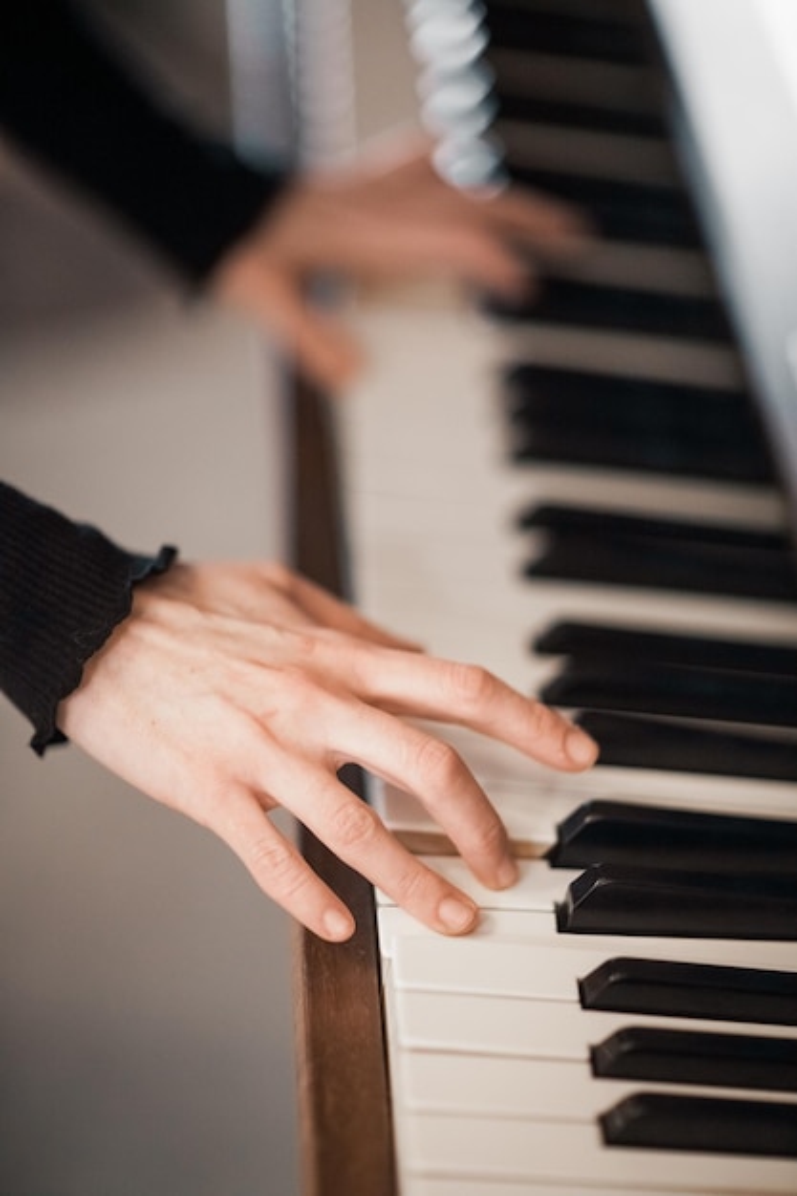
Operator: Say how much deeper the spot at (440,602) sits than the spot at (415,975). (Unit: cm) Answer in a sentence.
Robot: My estimate is 12.3 centimeters.
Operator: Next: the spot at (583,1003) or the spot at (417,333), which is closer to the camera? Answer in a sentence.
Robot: The spot at (583,1003) is closer to the camera.
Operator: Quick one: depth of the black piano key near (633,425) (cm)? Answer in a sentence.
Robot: The depth is 62.8 centimeters.
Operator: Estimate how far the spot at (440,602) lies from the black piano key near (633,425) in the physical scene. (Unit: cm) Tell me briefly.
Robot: About 11.1 centimeters.
